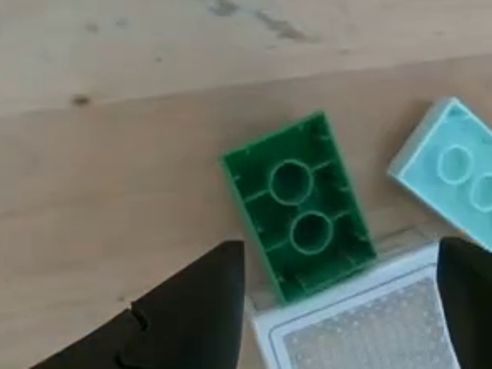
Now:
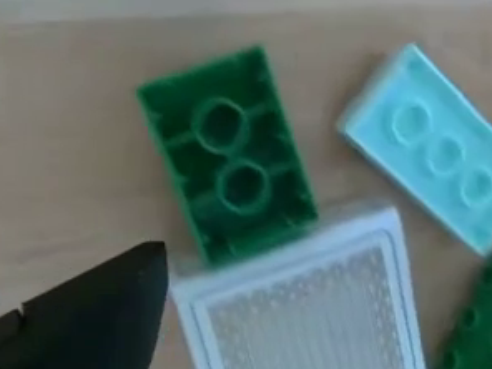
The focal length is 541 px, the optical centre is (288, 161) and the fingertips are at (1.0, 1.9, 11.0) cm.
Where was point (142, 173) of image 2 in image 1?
[220, 222]
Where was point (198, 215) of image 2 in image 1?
[273, 257]
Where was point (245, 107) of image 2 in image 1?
[310, 164]
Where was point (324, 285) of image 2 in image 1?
[384, 313]
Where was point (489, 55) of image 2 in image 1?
out of view
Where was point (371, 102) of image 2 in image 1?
[418, 148]
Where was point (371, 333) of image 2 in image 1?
[426, 353]
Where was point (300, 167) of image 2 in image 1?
[358, 212]
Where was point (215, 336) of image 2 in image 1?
[289, 361]
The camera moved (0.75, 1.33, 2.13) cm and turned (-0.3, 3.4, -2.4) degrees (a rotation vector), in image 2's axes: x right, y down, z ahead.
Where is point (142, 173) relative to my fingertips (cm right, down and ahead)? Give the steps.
Match in image 1: (220, 222)
Lens distortion: small
Without the rotation = (220, 222) rotated by (0.3, -3.4, 2.4) degrees = (185, 216)
Disparity in x = 185 − 142 = 43 px
Pixels from centre = 185 − 288 = -103 px
Depth = (focal length × move right − pixels from centre × move ahead) / disparity = (541 × 0.75 − (-103) × 2.13) / 43 = (405.75 − (-219.39)) / 43 = 625.14 / 43 = 14.5 cm
Right of the camera = (x − centre x) × depth / focal length = (142 − 288) × 14.5 / 541 = -3.9 cm
Down from the camera = (y − centre y) × depth / focal length = (173 − 161) × 14.5 / 541 = 0.3 cm
Offset = (right, down, depth) − fingertips = (-3.9, 0.3, 14.5) − (1.0, 1.9, 11.0) = (-4.9, -1.6, 3.5) cm
Between the fingers? no
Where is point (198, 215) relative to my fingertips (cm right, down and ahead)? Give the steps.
Match in image 1: (273, 257)
Lens distortion: small
Without the rotation = (273, 257) rotated by (0.3, -3.4, 2.4) degrees = (237, 253)
Disparity in x = 237 − 198 = 39 px
Pixels from centre = 237 − 288 = -51 px
Depth = (focal length × move right − pixels from centre × move ahead) / disparity = (541 × 0.75 − (-51) × 2.13) / 39 = (405.75 − (-108.63)) / 39 = 514.38 / 39 = 13.2 cm
Right of the camera = (x − centre x) × depth / focal length = (198 − 288) × 13.2 / 541 = -2.2 cm
Down from the camera = (y − centre y) × depth / focal length = (215 − 161) × 13.2 / 541 = 1.3 cm
Offset = (right, down, depth) − fingertips = (-2.2, 1.3, 13.2) − (1.0, 1.9, 11.0) = (-3.2, -0.6, 2.2) cm
Between the fingers? no
